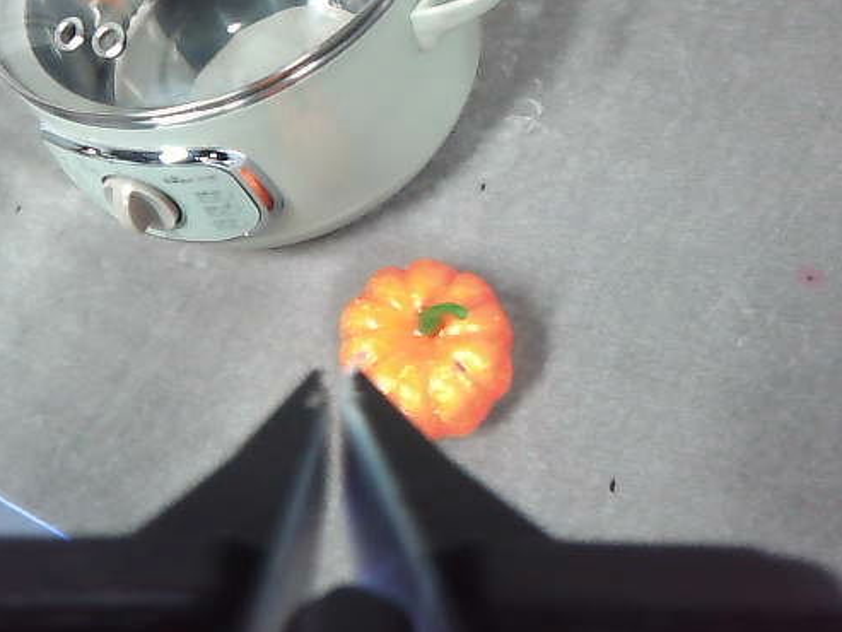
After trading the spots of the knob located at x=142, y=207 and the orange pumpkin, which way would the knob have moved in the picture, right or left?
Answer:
right
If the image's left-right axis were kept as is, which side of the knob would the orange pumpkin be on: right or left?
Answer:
right
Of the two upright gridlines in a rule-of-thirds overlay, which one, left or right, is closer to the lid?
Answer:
left
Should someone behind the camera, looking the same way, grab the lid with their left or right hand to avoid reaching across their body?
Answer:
left
